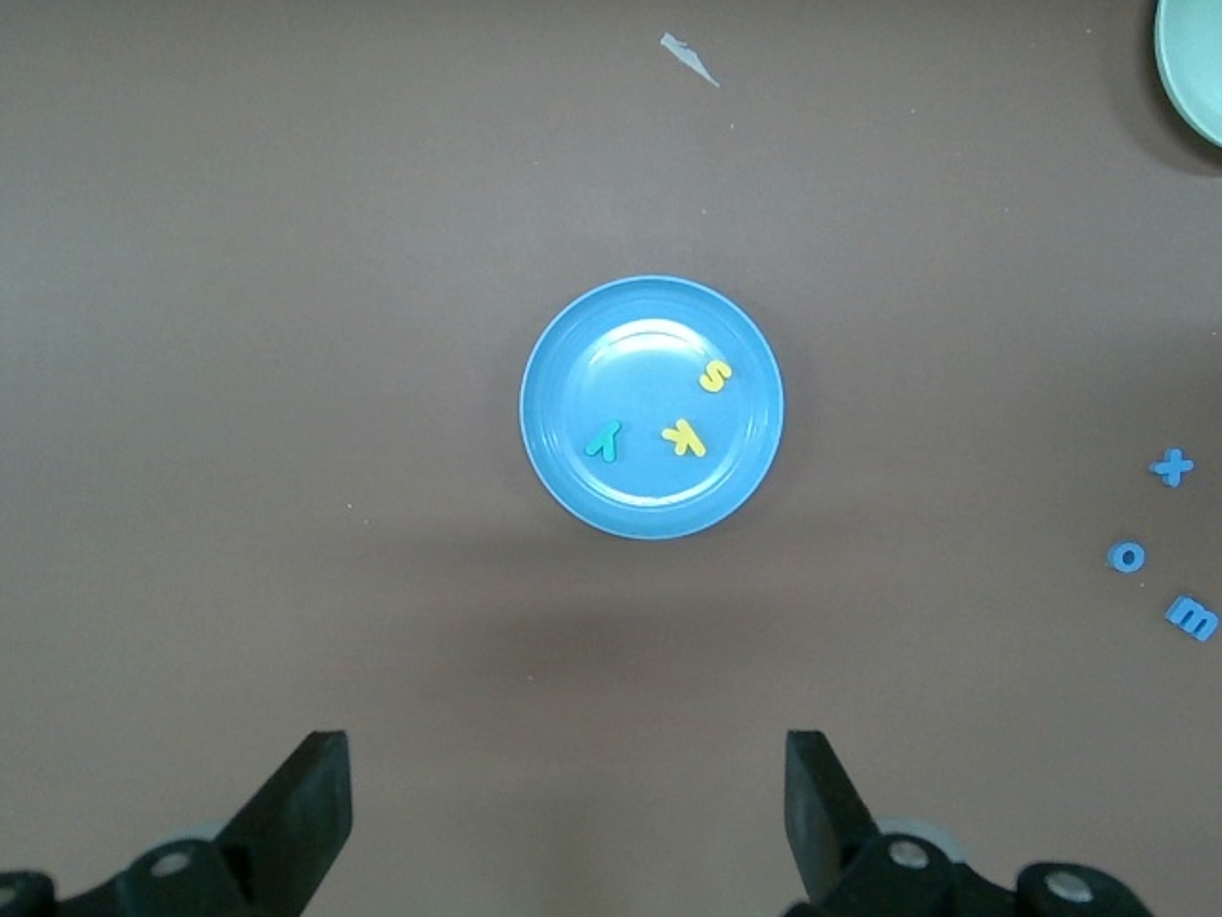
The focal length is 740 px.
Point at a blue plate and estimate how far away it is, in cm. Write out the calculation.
Pixel: (652, 383)
Opposite edges: (520, 407), (781, 407)
Size in the image = 781 - 520 = 261 px
True size: about 19.6 cm
Depth = focal length * true size / size in the image = 740 * 19.6 / 261 = 55.6 cm
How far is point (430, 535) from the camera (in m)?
0.591
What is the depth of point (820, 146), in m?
0.552
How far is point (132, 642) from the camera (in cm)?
60.3
